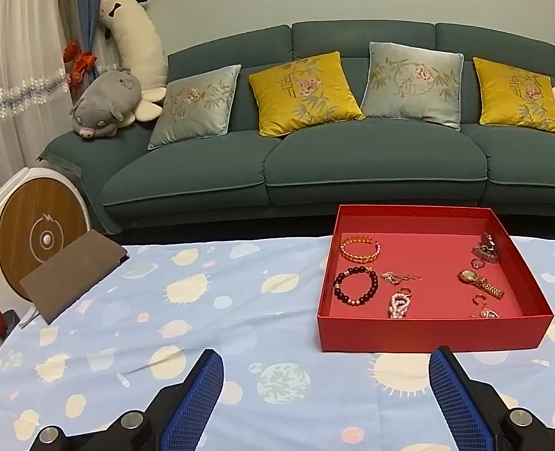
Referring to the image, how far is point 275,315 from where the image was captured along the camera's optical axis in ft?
1.193

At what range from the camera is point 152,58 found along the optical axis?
5.250 ft

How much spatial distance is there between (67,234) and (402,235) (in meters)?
1.179

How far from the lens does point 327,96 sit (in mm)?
1234

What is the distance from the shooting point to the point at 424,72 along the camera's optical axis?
44.29 inches

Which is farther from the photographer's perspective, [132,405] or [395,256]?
[395,256]

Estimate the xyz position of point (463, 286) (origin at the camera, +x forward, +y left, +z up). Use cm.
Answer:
(34.7, -23.0, -7.2)

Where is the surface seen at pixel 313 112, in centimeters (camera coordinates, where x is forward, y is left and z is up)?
(122.6, -13.2, 45.1)

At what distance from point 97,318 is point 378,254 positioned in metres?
0.425

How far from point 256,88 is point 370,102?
50.1 cm

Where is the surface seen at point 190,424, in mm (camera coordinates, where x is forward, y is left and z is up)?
(80, 28, -57)

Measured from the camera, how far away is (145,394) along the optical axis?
28.8 cm

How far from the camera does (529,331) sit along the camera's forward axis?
0.755 feet

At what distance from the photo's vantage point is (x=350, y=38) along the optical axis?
1351mm

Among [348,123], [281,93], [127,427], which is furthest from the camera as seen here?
[281,93]

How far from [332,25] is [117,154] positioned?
1162mm

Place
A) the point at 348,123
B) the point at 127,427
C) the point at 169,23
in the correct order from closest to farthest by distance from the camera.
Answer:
the point at 127,427 → the point at 348,123 → the point at 169,23

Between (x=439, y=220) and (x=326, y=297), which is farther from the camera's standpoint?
(x=439, y=220)

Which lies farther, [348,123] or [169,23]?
[169,23]

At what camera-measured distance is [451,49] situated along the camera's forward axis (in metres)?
1.231

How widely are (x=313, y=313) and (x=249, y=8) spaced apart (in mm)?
1730

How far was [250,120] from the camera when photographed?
1.419 meters

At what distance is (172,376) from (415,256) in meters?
0.348
